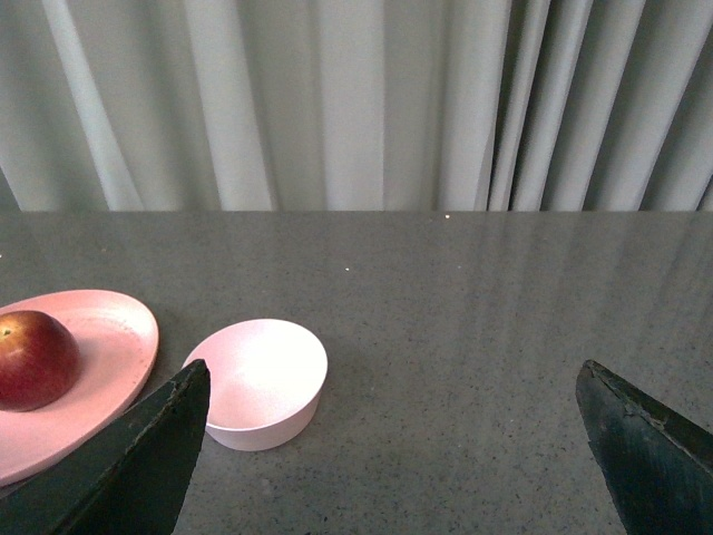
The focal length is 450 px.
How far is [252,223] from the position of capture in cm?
67.4

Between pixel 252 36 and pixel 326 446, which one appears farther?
pixel 252 36

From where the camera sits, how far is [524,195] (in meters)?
0.688

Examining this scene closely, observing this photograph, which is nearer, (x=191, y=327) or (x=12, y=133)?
(x=191, y=327)

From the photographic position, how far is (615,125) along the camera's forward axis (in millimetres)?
642

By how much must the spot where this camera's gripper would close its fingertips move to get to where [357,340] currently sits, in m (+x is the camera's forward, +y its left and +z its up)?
(0.356, 0.008, -0.047)

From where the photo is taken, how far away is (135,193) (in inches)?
27.17

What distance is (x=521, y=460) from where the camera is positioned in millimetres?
344

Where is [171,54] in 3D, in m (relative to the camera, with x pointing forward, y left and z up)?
(0.607, 0.257, 0.302)

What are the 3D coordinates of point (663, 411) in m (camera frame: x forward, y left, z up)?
(0.080, -0.056, -0.025)

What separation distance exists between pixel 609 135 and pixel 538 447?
0.510 metres

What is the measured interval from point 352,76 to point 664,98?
0.422 meters

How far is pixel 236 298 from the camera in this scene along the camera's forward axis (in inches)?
20.41

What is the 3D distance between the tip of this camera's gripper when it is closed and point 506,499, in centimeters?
27.8

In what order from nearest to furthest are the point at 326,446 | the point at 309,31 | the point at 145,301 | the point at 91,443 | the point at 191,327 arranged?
the point at 91,443, the point at 326,446, the point at 191,327, the point at 145,301, the point at 309,31

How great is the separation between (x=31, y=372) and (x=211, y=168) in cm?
42.5

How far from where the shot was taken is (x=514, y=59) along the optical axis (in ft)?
1.899

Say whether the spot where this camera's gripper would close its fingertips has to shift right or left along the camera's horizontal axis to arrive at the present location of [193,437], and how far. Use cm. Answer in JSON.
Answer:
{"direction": "left", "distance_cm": 4.2}

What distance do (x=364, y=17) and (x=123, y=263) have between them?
17.47 inches

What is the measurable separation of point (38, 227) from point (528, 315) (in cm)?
70.0

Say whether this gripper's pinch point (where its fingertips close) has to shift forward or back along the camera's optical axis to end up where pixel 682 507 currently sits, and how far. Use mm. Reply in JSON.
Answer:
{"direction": "back", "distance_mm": 28}

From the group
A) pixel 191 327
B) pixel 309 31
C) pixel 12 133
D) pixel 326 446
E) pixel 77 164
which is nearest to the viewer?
pixel 326 446

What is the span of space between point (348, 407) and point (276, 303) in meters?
0.170

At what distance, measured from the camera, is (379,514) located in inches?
12.17

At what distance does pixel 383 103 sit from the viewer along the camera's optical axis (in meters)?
0.607

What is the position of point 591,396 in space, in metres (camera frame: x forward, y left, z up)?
(0.095, -0.051, -0.027)

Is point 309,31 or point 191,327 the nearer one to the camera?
point 191,327
